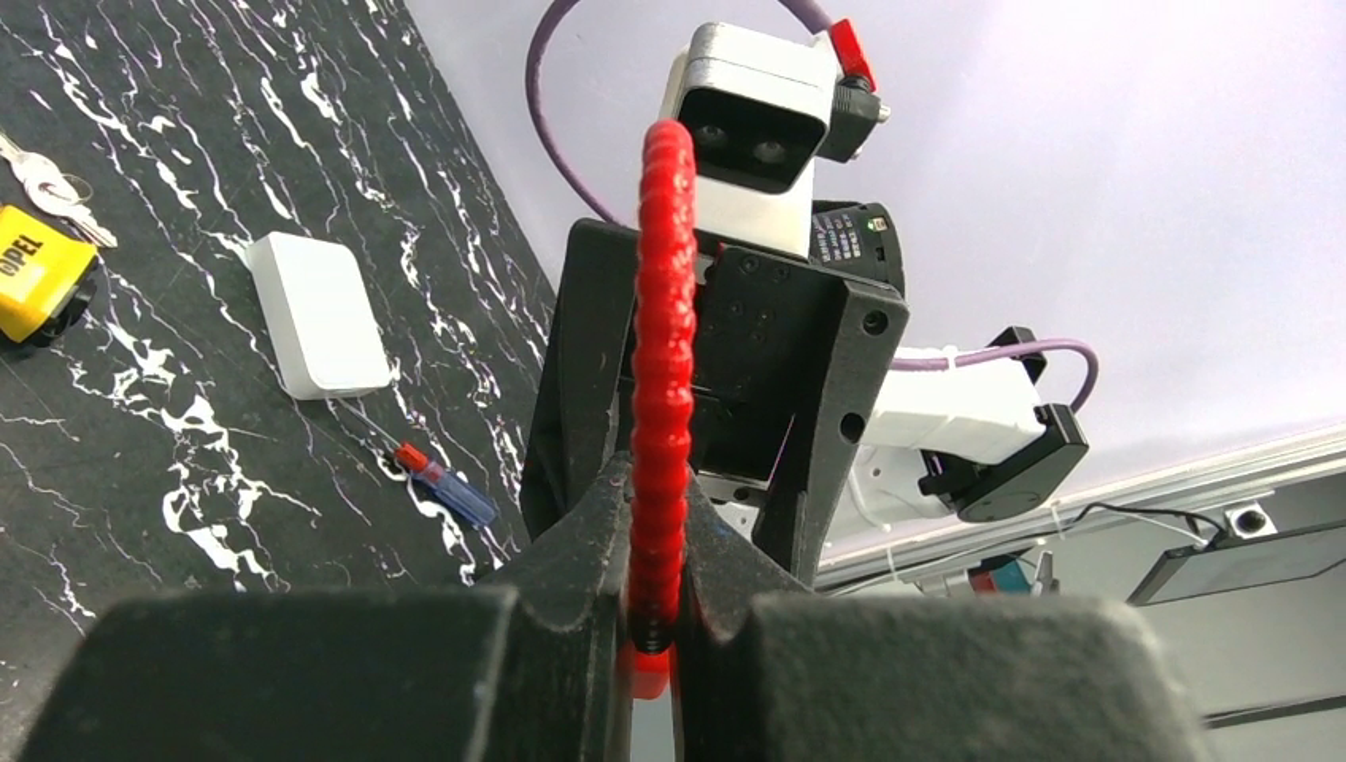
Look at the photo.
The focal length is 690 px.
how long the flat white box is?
107 mm
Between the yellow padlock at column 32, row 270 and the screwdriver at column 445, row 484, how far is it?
274 mm
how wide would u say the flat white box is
71 mm
